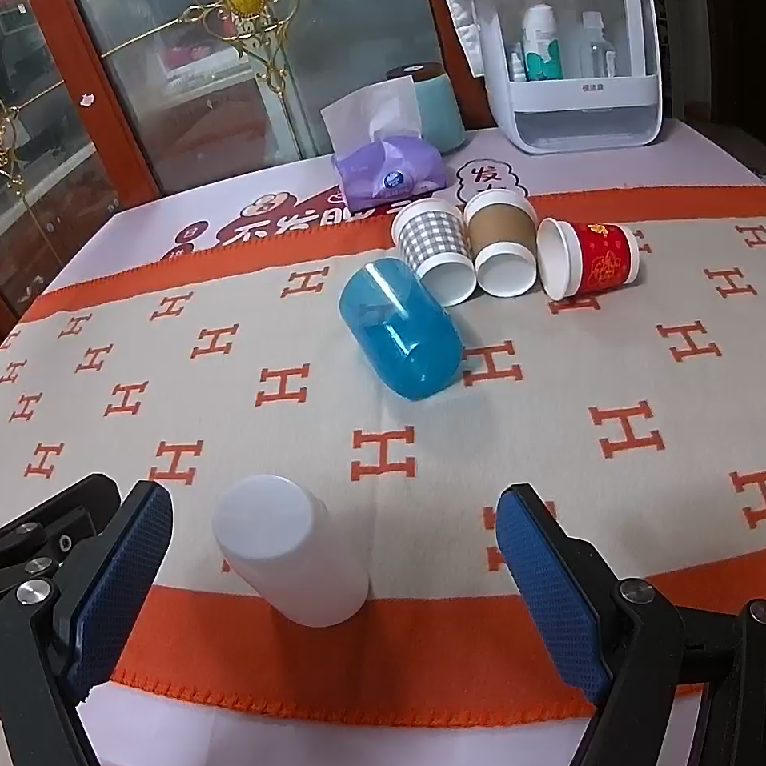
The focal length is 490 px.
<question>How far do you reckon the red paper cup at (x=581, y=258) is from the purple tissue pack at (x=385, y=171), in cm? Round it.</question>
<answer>about 32cm</answer>
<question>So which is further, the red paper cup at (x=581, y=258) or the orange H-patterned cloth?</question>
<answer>the red paper cup</answer>
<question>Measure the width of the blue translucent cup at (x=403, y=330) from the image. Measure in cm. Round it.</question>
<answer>about 7cm</answer>
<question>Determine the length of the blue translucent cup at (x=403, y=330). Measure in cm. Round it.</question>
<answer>about 12cm</answer>
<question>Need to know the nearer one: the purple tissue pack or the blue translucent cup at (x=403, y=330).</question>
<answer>the blue translucent cup</answer>
